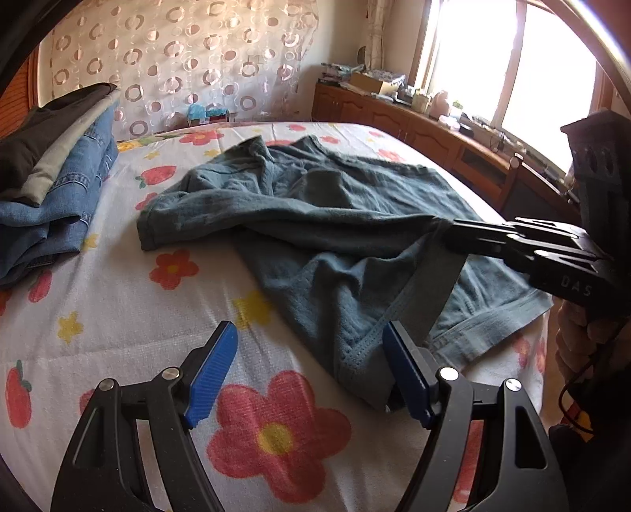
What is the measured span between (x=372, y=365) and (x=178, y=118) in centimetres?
214.3

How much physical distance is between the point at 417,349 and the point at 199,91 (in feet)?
7.070

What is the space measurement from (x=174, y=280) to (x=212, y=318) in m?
0.040

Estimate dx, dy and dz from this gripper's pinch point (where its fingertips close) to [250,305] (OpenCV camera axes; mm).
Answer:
(-34, -12, 10)

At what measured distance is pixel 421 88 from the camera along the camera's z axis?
143.8cm

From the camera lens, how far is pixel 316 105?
6.325 feet

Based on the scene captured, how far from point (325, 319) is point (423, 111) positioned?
6.115 feet

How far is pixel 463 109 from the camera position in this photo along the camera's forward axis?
4.075 ft

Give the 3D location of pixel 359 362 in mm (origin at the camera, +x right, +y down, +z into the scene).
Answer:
(25, 47, 113)

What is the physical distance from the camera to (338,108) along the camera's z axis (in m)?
1.719

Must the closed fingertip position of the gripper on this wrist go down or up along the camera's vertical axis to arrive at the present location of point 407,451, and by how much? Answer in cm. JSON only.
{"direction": "down", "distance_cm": 6.1}

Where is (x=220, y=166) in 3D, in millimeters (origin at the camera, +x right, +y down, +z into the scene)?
(-91, -102, 225)

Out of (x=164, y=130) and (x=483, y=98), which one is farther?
(x=164, y=130)

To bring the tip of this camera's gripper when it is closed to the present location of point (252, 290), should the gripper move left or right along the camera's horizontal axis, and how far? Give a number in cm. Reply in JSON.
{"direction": "left", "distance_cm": 3.5}

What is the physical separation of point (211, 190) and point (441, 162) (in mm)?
1425

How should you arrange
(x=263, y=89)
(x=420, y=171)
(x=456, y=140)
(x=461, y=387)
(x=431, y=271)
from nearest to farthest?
1. (x=461, y=387)
2. (x=431, y=271)
3. (x=420, y=171)
4. (x=456, y=140)
5. (x=263, y=89)

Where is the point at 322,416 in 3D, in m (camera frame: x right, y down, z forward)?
(0.006, 0.073, 0.103)

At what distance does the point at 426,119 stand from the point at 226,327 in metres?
1.599

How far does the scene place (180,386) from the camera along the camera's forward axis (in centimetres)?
6.8

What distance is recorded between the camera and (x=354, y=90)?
5.011 feet

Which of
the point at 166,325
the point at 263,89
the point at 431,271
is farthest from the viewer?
the point at 263,89

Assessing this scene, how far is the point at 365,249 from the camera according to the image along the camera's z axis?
0.167m

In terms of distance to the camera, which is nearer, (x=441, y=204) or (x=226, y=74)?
(x=441, y=204)

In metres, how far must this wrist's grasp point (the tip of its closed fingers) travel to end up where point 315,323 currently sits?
0.006

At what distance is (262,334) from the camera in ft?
0.423

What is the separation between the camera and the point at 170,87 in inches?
49.79
